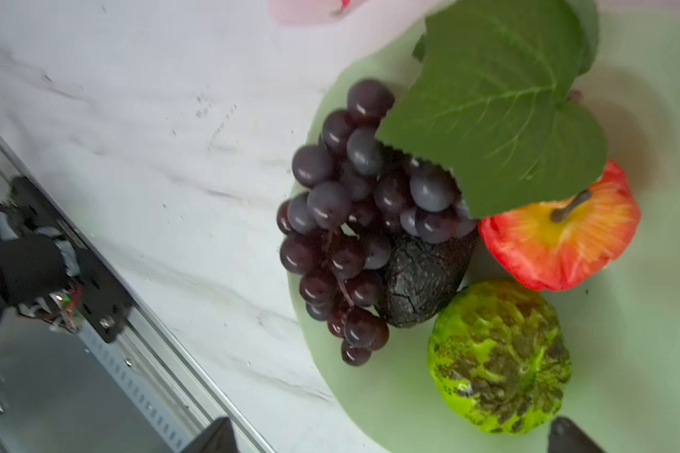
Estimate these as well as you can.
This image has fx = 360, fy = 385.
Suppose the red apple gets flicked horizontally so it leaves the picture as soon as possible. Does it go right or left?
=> right
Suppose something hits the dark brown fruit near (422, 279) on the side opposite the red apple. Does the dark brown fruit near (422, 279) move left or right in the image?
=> right
